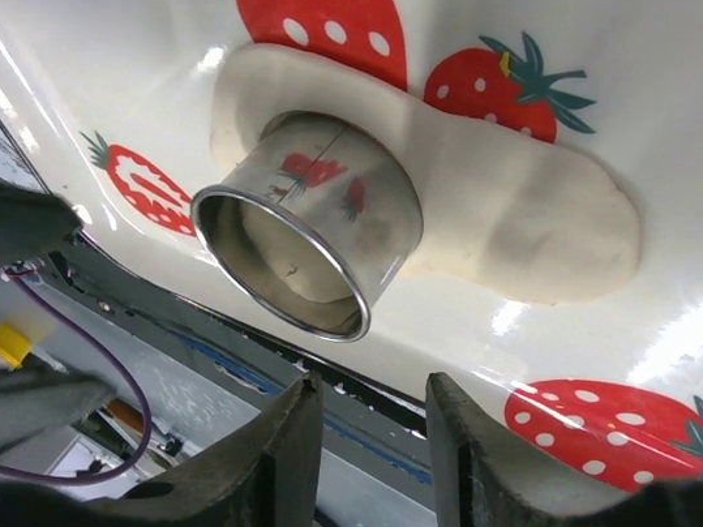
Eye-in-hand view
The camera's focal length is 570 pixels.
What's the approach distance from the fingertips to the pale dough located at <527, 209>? 0.03 m
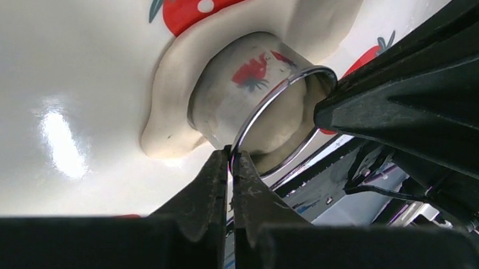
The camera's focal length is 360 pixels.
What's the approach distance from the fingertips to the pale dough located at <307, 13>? 0.06 m
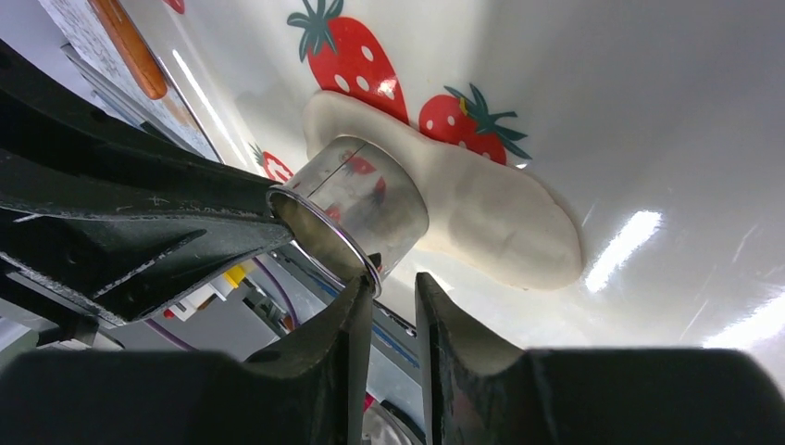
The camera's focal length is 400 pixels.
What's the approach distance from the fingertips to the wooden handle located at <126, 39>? 0.19 m
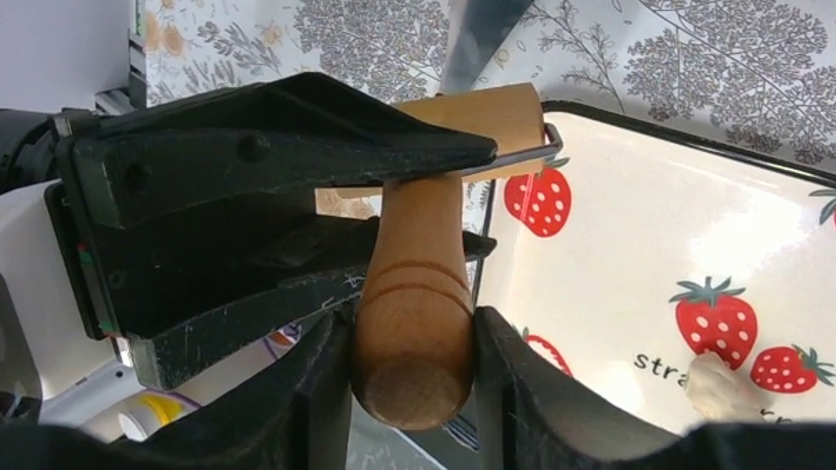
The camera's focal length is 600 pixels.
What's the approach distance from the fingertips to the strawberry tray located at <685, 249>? 0.14 m
